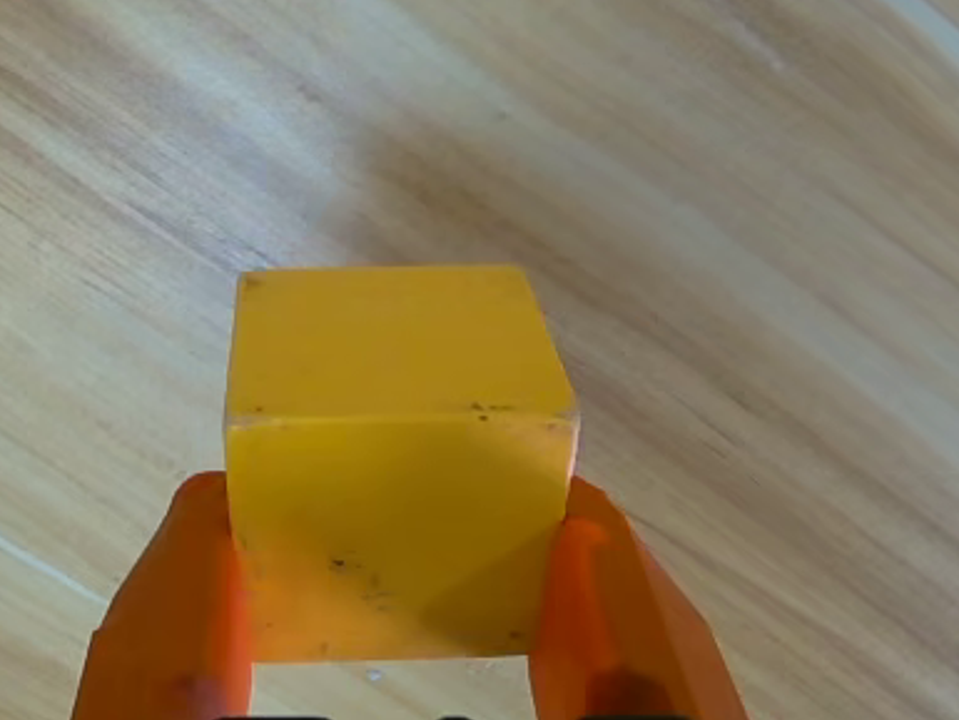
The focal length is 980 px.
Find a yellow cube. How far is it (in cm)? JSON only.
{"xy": [399, 407], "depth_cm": 11.7}
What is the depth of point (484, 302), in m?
0.133
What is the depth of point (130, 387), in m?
0.233
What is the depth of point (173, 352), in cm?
22.9
